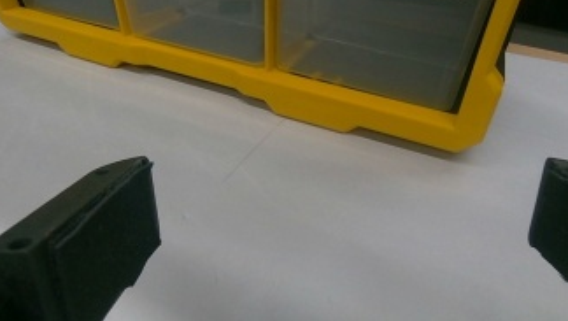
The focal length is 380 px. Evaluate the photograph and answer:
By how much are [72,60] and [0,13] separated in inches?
3.18

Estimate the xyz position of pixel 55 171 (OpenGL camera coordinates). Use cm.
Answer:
(-12.0, -0.6, -20.9)

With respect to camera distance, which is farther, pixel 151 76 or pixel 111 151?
pixel 151 76

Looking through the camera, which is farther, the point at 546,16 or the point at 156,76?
the point at 546,16

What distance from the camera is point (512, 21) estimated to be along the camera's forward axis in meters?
0.168

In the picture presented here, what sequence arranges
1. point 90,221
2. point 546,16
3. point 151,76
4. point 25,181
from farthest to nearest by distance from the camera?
point 546,16, point 151,76, point 25,181, point 90,221

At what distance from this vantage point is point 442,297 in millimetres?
151

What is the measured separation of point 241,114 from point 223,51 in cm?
4.5

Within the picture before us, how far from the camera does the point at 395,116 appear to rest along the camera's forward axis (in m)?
0.215

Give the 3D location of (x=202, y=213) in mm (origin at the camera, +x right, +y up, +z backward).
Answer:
(-39, -25, -186)

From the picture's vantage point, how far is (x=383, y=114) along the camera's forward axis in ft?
0.715

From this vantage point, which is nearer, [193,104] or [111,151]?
[111,151]

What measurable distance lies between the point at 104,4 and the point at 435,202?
0.881 feet

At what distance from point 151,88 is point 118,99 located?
24 millimetres

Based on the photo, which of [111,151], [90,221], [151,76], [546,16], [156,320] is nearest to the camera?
[90,221]

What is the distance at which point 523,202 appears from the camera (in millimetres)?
193

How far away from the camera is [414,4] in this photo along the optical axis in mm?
188

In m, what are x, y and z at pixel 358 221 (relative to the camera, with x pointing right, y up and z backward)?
(0.036, -0.030, -0.182)

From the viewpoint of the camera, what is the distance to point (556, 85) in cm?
29.8

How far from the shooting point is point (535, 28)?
4.451 ft

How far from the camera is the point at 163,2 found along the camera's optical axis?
0.855 feet

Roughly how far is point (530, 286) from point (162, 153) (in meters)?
0.195

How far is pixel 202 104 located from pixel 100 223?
0.201 m
